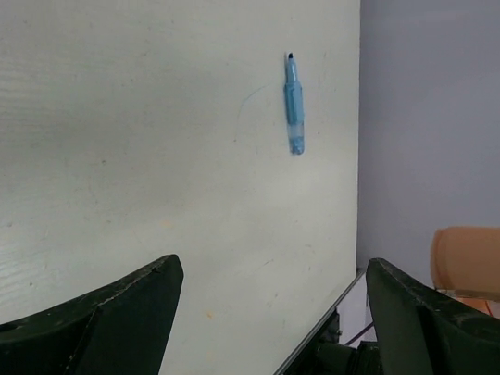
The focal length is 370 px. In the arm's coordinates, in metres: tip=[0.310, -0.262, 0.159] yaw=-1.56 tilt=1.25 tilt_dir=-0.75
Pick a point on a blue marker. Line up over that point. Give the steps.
Blue marker: pixel (293, 91)
Where the gripper would land: (62, 239)
Error right in the image ≈ 0.265 m
Error up in the image ≈ 0.135 m
Image right, in the arm's axes = (cos(yaw), sin(yaw)) = (cos(-1.56), sin(-1.56)) = (0.011, -1.000)
Image up, in the arm's axes = (-sin(yaw), cos(yaw)) = (1.000, 0.011)
Move = error right * image right + error up * image up = 0.265 * (0.011, -1.000) + 0.135 * (1.000, 0.011) = (0.138, -0.264) m
Target = tip + move = (0.310, -0.262) + (0.138, -0.264) = (0.448, -0.526) m
Length of the move = sqrt(0.138^2 + (-0.264)^2) = 0.298 m
Lined up already (within 0.02 m)? 0.298 >= 0.02, so no
